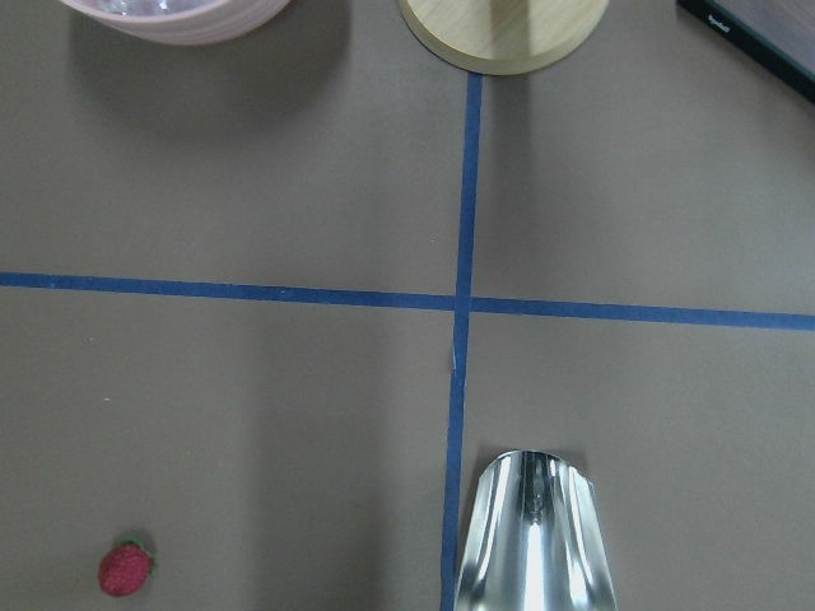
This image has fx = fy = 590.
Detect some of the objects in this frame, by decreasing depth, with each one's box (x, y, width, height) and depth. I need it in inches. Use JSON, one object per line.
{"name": "round wooden board", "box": [399, 0, 210, 75], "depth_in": 15.3}
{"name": "red strawberry", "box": [98, 541, 56, 56], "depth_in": 14.8}

